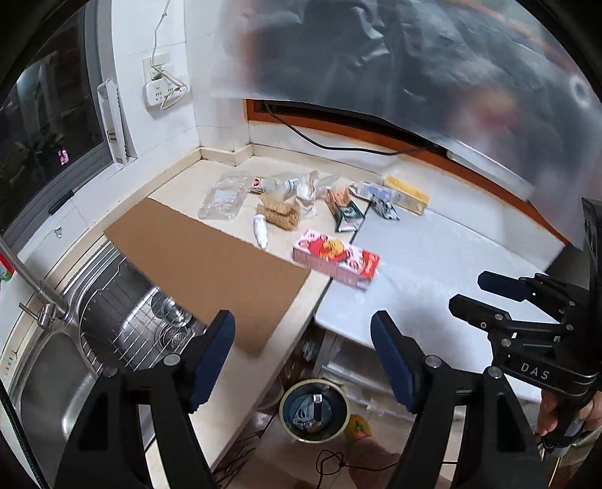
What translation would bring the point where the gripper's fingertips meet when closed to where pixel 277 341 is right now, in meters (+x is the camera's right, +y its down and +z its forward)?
(-0.031, 0.085, 0.175)

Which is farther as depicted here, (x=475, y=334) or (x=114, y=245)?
(x=114, y=245)

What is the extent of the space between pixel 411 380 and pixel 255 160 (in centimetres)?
69.0

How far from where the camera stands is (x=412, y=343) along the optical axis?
3.26 inches

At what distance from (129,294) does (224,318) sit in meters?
0.47

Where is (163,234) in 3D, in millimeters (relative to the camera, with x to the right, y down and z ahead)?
(-288, -44, 429)

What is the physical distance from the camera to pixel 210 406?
9.33 inches

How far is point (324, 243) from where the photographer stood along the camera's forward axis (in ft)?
1.24

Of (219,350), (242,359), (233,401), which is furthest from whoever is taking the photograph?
(242,359)

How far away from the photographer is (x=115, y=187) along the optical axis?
443 millimetres

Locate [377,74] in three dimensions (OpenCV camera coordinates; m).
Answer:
(0.148, -0.344, 0.324)

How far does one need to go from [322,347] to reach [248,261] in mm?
241

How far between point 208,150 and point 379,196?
53.0cm

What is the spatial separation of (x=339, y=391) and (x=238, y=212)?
65.0 cm

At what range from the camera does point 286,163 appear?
0.64m

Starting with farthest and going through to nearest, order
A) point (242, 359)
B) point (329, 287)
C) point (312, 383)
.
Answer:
point (312, 383) → point (329, 287) → point (242, 359)

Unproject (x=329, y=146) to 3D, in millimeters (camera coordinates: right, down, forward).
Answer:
(75, -275, 542)

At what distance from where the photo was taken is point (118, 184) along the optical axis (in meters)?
0.45

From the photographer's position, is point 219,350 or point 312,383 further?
point 312,383

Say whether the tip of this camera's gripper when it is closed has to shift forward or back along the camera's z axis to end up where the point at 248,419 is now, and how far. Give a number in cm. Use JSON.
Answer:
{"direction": "forward", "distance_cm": 11.3}

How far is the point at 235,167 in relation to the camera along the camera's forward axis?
2.051 feet

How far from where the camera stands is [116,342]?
1.208 feet

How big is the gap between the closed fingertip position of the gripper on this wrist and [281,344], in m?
0.20

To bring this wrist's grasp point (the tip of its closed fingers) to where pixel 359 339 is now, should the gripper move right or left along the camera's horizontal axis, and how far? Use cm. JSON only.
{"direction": "right", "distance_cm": 8.6}

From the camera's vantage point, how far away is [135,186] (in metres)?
0.50

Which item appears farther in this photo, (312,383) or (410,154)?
(312,383)

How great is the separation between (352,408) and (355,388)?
0.28 m
